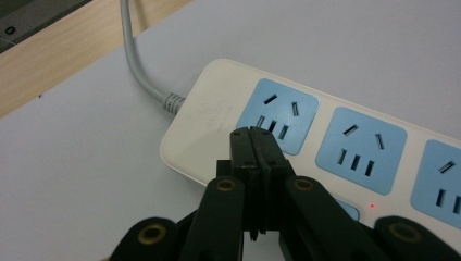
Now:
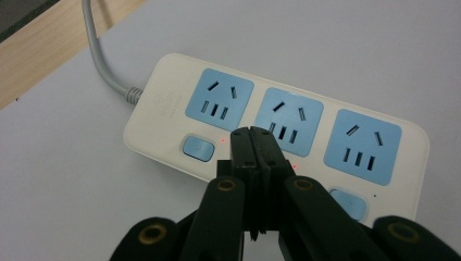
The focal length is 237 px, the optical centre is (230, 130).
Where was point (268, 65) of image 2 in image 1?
[323, 81]
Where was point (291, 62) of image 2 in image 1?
[351, 80]
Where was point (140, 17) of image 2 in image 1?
[181, 20]
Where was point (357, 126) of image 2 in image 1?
[451, 162]
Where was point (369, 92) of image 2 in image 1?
[444, 121]
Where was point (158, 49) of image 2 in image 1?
[199, 54]
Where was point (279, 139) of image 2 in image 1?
[351, 170]
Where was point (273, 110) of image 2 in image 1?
[343, 133]
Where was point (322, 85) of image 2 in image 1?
[387, 108]
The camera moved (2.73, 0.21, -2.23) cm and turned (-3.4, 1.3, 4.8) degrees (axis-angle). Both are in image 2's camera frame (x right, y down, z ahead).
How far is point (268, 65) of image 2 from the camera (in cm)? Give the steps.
Match in image 1: (323, 81)
Lens distortion: small
With the camera's turn undone = (323, 81) rotated by (3.4, -1.3, -4.8) degrees = (313, 59)
Shift in x = 313 - 268 = 45 px
Pixels from centre = 313 - 230 = 83 px
Depth = (focal length * move right - pixels from centre * move ahead) / shift = (237 * 2.73 - 83 * (-2.23)) / 45 = (647.01 - (-185.09)) / 45 = 832.1 / 45 = 18.5 cm
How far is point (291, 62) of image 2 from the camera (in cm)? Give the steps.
Match in image 1: (351, 80)
Lens distortion: small
With the camera's turn undone = (351, 80) rotated by (3.4, -1.3, -4.8) degrees = (341, 56)
Shift in x = 341 - 291 = 50 px
Pixels from centre = 341 - 230 = 111 px
Depth = (focal length * move right - pixels from centre * move ahead) / shift = (237 * 2.73 - 111 * (-2.23)) / 50 = (647.01 - (-247.53)) / 50 = 894.54 / 50 = 17.9 cm
